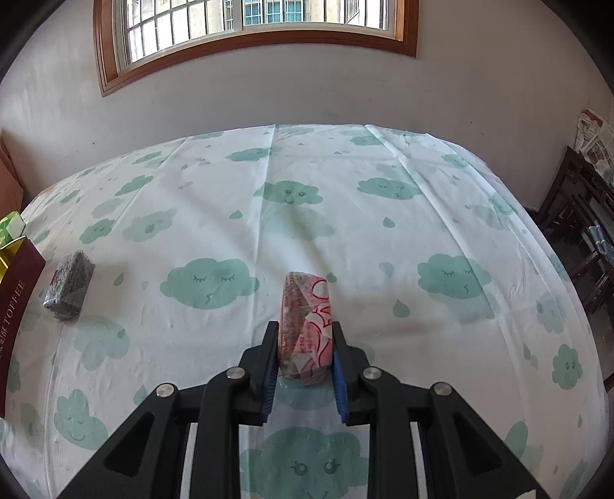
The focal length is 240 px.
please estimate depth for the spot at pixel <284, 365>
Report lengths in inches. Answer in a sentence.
Seen from the camera, the spot at pixel <284, 365> lies at a depth of 3.6 inches.

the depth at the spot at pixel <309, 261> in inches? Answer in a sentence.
The camera sees the spot at pixel <309, 261> at a depth of 6.5 inches.

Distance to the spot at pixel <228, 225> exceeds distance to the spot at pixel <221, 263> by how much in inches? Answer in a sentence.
Along the optical axis, the spot at pixel <228, 225> is offset behind the spot at pixel <221, 263> by 1.1 inches.

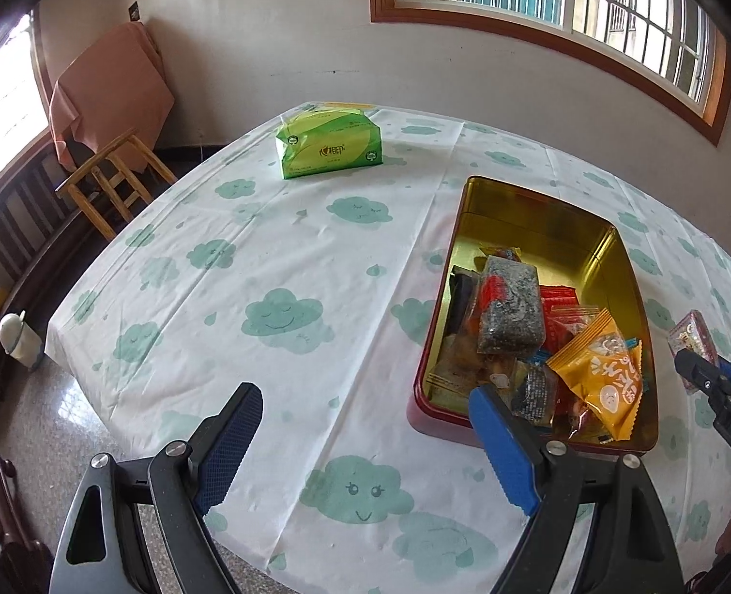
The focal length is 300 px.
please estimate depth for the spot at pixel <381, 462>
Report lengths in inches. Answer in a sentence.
Seen from the camera, the spot at pixel <381, 462> lies at a depth of 6.5 inches.

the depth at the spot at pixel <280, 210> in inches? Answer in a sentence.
The camera sees the spot at pixel <280, 210> at a depth of 12.6 inches.

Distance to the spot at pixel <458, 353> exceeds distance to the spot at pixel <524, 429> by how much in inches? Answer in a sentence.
Along the optical axis, the spot at pixel <458, 353> is offset behind the spot at pixel <524, 429> by 3.6 inches.

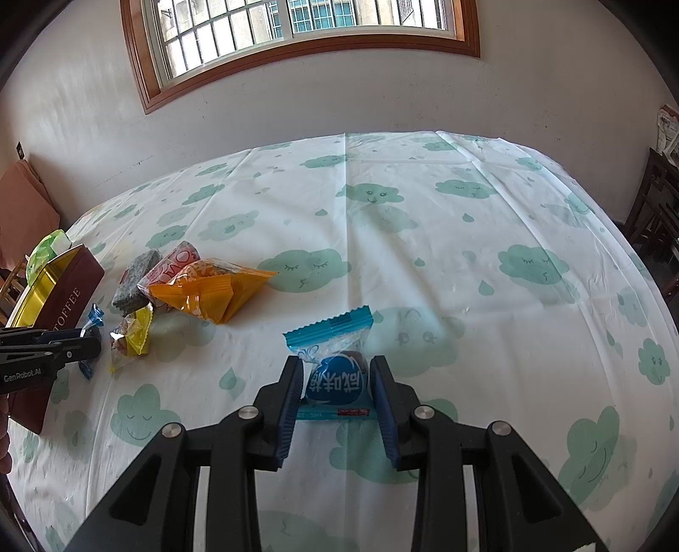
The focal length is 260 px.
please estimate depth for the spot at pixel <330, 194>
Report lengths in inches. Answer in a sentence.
Seen from the camera, the spot at pixel <330, 194> lies at a depth of 10.1 inches.

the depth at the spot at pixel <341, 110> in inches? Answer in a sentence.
The camera sees the spot at pixel <341, 110> at a depth of 34.1 inches.

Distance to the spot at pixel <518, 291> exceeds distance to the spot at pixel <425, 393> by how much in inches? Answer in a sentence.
Along the optical axis, the spot at pixel <518, 291> is offset behind the spot at pixel <425, 393> by 1.2 inches.

